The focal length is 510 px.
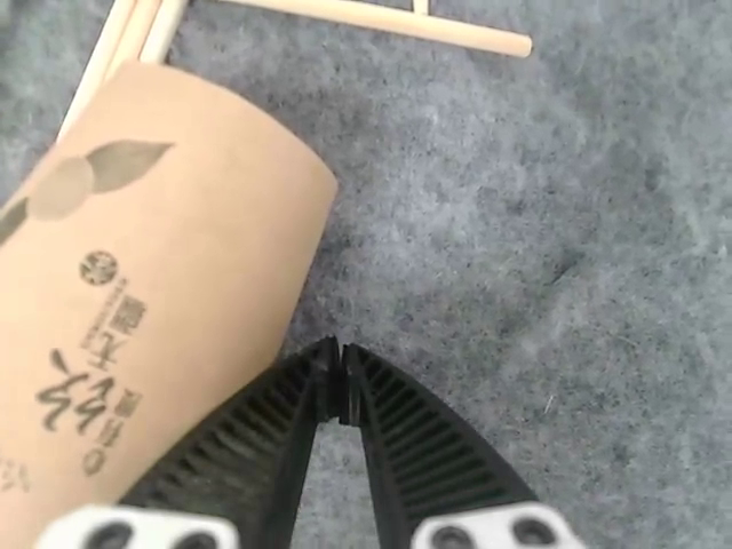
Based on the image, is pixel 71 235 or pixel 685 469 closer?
pixel 71 235

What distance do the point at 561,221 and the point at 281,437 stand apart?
103 millimetres

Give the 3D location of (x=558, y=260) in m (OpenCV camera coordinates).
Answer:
(0.053, -0.004, 0.152)

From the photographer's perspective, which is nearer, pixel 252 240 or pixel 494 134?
pixel 252 240

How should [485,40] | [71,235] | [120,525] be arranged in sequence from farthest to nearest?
1. [485,40]
2. [71,235]
3. [120,525]

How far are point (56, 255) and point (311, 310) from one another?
7.0cm

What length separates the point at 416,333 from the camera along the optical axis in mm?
149

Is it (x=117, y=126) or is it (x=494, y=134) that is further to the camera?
(x=494, y=134)

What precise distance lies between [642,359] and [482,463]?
0.088 metres

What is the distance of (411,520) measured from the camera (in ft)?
0.255

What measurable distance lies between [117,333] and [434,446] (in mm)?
59

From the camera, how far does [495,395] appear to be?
0.150 m

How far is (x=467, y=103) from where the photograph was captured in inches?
5.89

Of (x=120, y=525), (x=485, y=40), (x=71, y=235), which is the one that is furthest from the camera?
(x=485, y=40)

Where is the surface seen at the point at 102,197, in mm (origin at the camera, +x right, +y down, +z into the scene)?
(-49, -14, 93)

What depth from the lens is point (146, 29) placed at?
139 millimetres

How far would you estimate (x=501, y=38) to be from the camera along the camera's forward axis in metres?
0.145

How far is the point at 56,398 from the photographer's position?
8.5 centimetres

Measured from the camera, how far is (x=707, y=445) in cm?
15.5

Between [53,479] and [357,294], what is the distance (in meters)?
0.084

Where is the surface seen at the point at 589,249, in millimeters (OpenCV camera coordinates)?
(62, -7, 152)

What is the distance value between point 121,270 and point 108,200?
0.013 m

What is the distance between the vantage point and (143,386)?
3.58 inches
